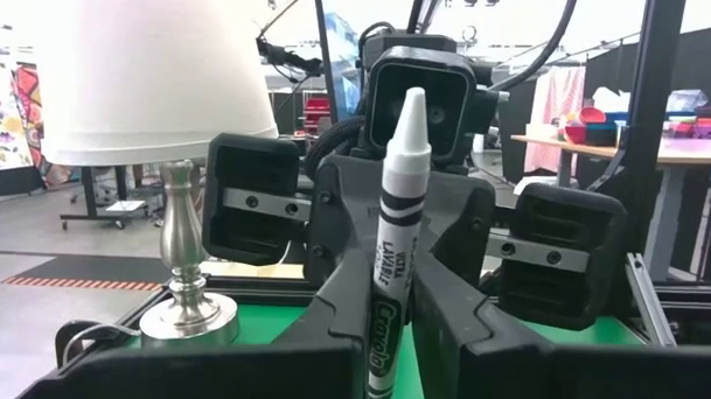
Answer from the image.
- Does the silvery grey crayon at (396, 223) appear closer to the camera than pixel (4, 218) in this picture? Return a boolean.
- true
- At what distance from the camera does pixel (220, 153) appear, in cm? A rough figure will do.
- 18 cm.
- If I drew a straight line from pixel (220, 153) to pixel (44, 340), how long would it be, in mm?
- Roughly 2465 mm in a straight line.
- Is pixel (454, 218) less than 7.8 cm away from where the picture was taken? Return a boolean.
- false
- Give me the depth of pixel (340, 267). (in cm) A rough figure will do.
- 9 cm, roughly.
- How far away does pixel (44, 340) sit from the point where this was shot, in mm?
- Estimated at 1937 mm.
